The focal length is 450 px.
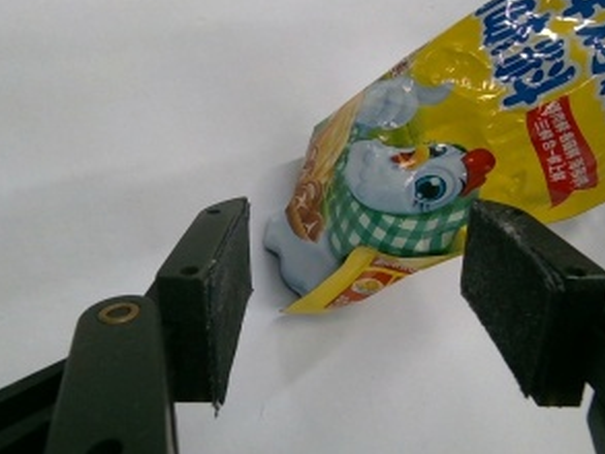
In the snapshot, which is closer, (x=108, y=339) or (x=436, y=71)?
(x=108, y=339)

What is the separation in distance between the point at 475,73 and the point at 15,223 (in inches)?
6.56

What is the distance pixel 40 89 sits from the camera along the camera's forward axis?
0.592ft

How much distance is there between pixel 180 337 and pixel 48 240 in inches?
4.39

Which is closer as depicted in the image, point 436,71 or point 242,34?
point 436,71

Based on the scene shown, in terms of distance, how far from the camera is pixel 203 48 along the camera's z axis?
9.11 inches

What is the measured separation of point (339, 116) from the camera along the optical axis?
0.188 meters

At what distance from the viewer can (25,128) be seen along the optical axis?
0.172 meters

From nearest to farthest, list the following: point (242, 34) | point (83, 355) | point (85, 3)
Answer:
point (83, 355) < point (85, 3) < point (242, 34)

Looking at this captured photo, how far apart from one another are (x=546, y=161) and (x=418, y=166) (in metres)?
0.039

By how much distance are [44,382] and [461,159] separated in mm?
125

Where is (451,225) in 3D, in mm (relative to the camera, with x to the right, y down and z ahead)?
(48, 0, 143)

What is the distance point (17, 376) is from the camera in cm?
14.2

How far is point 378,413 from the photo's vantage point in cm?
19.7

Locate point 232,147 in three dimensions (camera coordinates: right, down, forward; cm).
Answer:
(-3.3, -3.8, 21.6)

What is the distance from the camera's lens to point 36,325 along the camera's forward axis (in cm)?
14.9

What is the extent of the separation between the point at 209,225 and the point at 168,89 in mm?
141

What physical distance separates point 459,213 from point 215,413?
0.361 feet

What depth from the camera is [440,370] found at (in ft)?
0.739

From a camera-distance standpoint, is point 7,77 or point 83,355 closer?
point 83,355

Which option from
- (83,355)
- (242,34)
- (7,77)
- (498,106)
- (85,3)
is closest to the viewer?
(83,355)

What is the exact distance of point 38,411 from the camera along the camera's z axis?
66mm

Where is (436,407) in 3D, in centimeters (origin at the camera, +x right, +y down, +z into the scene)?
(6.5, 8.8, 21.5)
